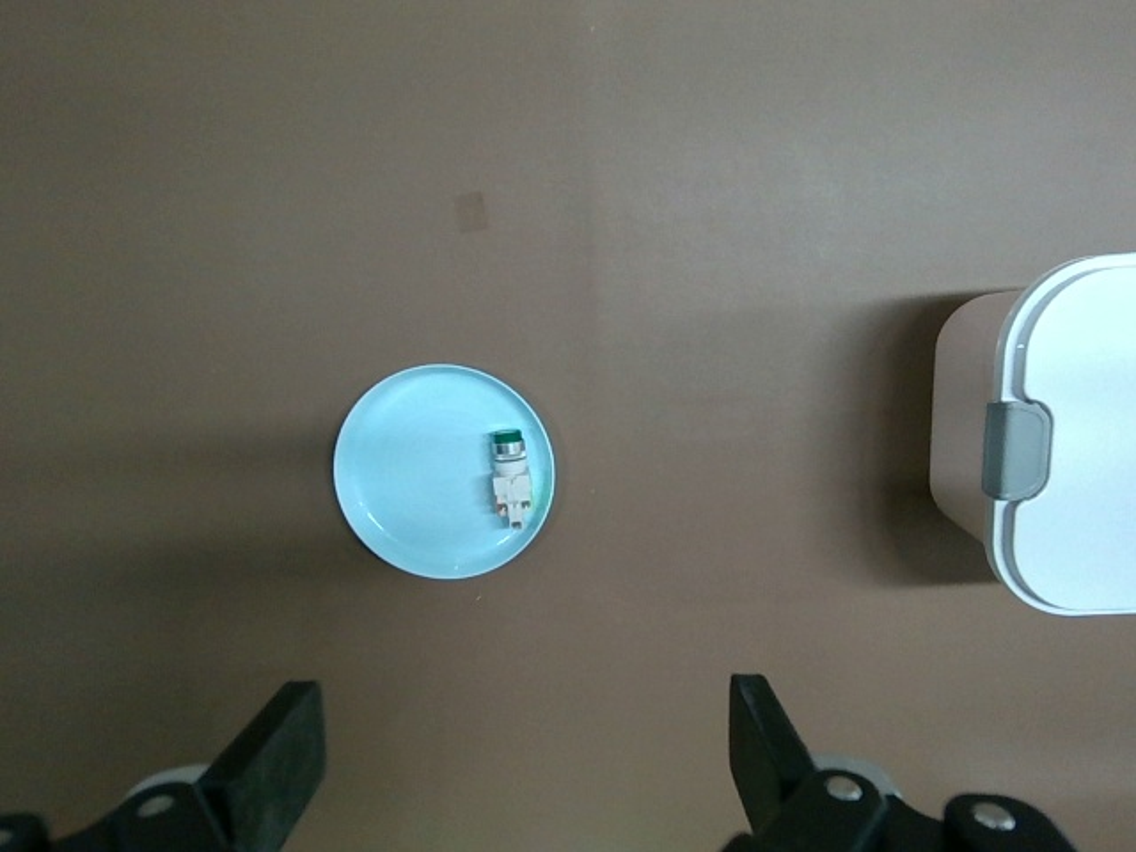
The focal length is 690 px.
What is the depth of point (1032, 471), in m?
0.44
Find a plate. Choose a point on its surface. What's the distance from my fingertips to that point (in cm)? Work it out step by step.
Where the fingertips would meet: at (530, 693), depth: about 16.4 cm
Plate: at (402, 490), depth: about 58.7 cm
Ahead = object depth - fingertip depth = 58.7 - 16.4 = 42.3 cm
Right of the fingertips: about -13.6 cm
Down from the fingertips: about -1.4 cm
Distance = sqrt(ahead^2 + right^2 + down^2) = sqrt(42.3^2 + (-13.6)^2 + (-1.4)^2) = 44.5 cm
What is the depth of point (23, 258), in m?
0.56
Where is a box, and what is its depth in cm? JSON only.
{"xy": [1067, 460], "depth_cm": 43.8}
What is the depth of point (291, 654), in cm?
61.9
